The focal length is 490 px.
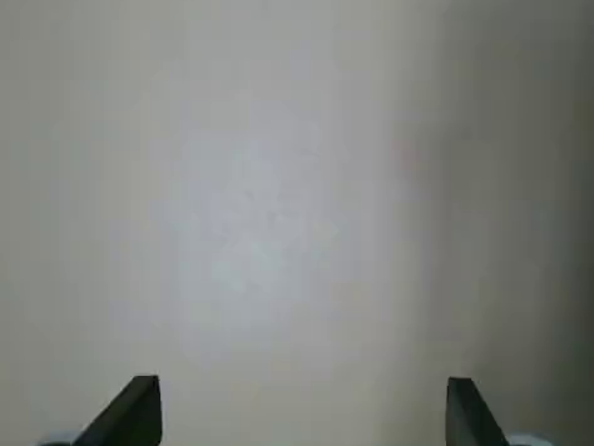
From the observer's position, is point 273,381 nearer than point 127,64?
No

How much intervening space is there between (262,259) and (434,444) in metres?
0.343

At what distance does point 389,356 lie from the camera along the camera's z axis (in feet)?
2.041

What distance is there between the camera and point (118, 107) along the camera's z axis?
590mm

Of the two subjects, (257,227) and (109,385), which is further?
(109,385)

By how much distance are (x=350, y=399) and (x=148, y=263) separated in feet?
1.037

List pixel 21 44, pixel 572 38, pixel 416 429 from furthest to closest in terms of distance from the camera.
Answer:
1. pixel 416 429
2. pixel 21 44
3. pixel 572 38

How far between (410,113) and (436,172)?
7.6cm

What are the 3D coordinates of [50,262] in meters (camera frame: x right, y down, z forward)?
(-0.313, 0.051, 0.641)

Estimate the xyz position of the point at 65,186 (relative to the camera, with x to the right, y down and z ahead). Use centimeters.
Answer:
(-28.3, -4.5, 61.8)

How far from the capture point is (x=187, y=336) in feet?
2.114

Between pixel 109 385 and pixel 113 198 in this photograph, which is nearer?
pixel 113 198

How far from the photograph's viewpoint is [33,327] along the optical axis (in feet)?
2.177

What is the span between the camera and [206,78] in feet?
1.879

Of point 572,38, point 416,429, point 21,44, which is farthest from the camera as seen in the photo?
point 416,429

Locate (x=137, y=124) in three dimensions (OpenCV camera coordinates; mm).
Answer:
(-189, -117, 592)

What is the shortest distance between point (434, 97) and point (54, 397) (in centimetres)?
63.5

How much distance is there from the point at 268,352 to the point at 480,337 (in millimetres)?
274

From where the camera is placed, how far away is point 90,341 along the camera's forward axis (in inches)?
25.97

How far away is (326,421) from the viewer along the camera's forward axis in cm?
65.1

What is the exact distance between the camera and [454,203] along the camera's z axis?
1.881 ft

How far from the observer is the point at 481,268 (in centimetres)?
58.6

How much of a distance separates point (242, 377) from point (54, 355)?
0.833ft
